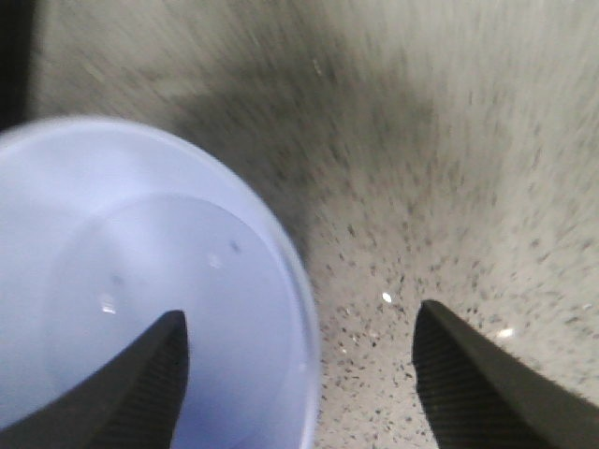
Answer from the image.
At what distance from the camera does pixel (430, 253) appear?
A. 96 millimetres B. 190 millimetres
B
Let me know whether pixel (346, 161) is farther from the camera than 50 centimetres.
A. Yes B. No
B
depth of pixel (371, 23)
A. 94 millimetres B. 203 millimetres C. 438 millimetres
B
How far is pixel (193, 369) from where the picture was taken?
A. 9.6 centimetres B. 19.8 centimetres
B
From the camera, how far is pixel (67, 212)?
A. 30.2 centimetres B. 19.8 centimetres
B
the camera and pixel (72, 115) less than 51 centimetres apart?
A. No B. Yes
B
